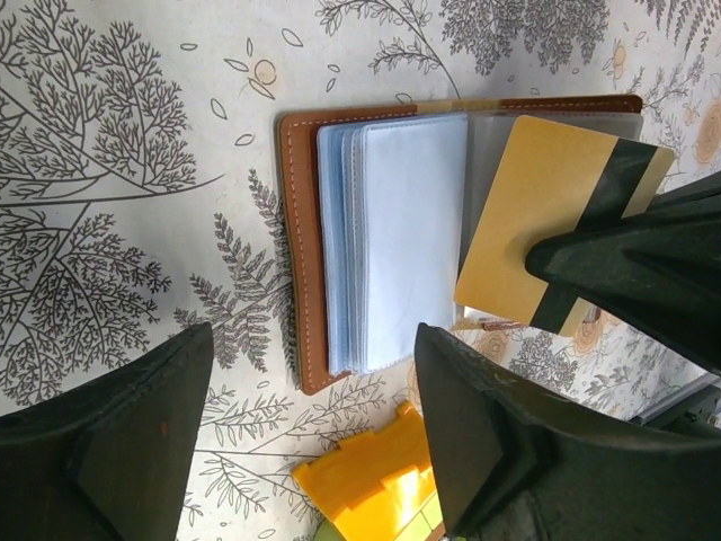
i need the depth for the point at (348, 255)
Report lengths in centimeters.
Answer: About 17.5 cm.
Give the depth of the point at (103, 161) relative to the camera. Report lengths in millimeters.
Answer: About 126 mm.
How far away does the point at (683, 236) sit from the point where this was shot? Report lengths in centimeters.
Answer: About 17.4 cm.
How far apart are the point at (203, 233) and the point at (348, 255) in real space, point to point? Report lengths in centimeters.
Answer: About 5.2 cm.
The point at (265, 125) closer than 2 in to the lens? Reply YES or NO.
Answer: NO.
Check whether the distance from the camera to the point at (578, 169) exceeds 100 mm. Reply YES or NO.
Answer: YES.
